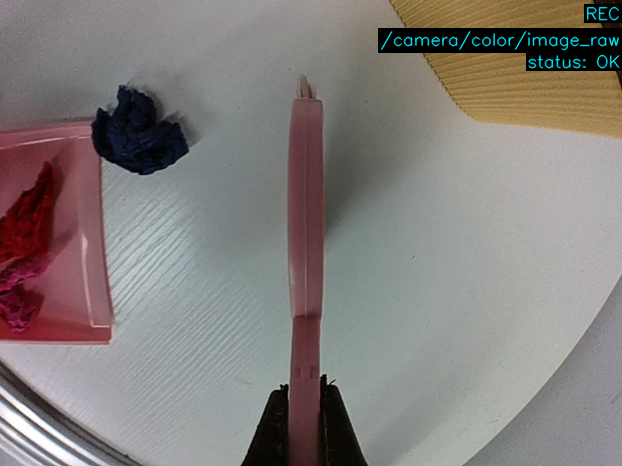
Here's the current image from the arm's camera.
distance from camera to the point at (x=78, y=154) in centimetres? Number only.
17.2
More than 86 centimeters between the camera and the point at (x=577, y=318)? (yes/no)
no
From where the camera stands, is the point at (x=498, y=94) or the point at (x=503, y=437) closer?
point at (x=498, y=94)
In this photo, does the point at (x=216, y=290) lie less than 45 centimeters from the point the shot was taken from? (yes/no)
yes
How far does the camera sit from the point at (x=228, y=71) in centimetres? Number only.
18.6
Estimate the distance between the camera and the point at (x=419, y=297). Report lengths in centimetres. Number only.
26.2
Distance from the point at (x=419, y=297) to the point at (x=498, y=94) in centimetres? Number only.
16.9
